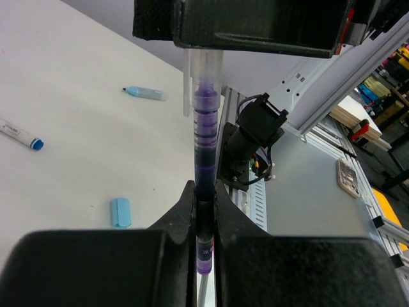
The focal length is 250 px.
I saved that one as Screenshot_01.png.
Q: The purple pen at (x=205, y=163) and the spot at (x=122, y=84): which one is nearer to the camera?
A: The purple pen at (x=205, y=163).
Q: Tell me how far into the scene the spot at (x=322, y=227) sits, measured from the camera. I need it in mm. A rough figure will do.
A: ~559 mm.
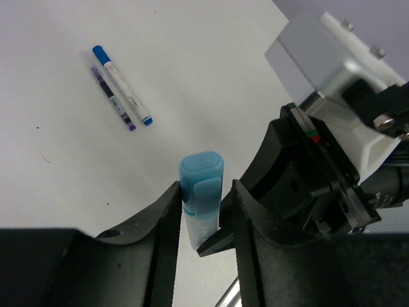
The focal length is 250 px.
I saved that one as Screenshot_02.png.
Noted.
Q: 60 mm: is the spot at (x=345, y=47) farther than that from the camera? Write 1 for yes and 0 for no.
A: 1
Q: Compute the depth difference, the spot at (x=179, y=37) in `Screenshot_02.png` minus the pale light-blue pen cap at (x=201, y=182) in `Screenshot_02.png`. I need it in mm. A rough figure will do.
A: ~327 mm.
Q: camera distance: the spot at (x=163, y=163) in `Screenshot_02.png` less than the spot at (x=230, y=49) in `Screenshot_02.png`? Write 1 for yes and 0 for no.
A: 1
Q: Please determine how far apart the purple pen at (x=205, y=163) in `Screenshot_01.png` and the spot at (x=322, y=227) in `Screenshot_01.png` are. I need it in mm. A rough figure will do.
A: ~542 mm.
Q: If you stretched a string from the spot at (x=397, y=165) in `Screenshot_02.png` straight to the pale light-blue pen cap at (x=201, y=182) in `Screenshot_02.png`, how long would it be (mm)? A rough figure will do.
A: ~119 mm.
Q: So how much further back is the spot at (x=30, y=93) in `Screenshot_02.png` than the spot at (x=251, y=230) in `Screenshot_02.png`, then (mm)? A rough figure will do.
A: ~255 mm.
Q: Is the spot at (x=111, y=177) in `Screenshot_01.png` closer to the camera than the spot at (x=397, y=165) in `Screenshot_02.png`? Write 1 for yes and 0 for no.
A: 0
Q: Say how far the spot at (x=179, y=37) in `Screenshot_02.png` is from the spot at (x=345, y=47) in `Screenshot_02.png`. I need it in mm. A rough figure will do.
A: ~418 mm.
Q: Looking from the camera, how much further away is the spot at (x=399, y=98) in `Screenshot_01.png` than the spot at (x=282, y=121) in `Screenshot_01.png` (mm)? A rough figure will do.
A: ~3141 mm.
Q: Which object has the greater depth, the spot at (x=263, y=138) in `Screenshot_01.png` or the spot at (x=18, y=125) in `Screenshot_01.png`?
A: The spot at (x=263, y=138) in `Screenshot_01.png`.
